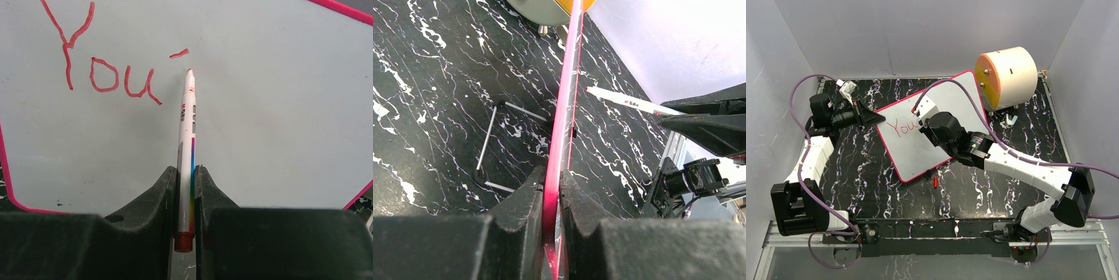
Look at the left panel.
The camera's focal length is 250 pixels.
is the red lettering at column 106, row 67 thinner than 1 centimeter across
No
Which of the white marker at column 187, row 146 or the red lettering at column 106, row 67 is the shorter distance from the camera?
The white marker
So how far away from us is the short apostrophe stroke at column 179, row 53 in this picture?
0.194 meters
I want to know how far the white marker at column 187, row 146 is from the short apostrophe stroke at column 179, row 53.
0.085 meters
